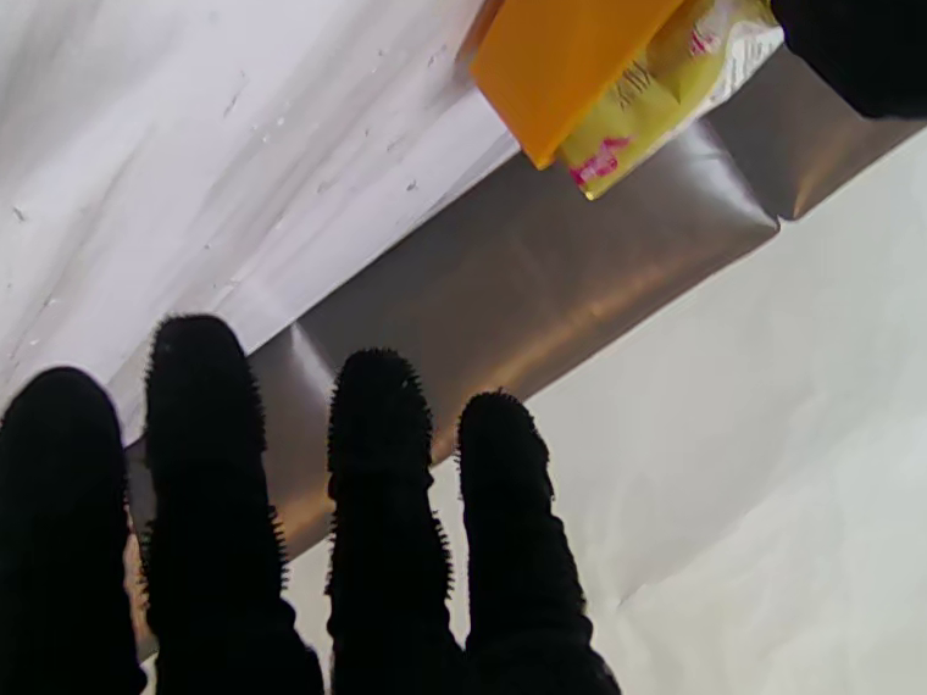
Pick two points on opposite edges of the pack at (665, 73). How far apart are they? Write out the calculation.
Real size: about 3.7 cm
Endpoints: (640, 53), (708, 109)
Size in pixels = sqrt((708 - 640)^2 + (109 - 53)^2) = 88 px
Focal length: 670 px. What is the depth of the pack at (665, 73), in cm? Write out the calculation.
Depth = focal length * real size / size in pixels = 670 * 3.7 / 88 = 28.2 cm
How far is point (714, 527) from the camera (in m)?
0.57
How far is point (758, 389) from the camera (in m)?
0.57
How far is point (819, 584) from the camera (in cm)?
56.2
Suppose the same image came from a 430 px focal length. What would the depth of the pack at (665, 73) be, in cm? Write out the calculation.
Depth = focal length * real size / size in pixels = 430 * 3.7 / 88 = 18.1 cm
